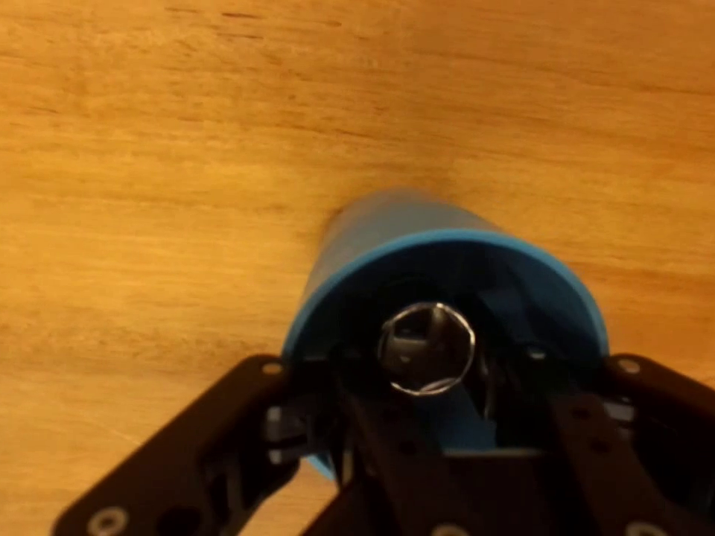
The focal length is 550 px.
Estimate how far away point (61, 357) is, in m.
0.216
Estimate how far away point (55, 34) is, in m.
0.181
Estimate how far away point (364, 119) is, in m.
0.195
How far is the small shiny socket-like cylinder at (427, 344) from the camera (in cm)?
15.4
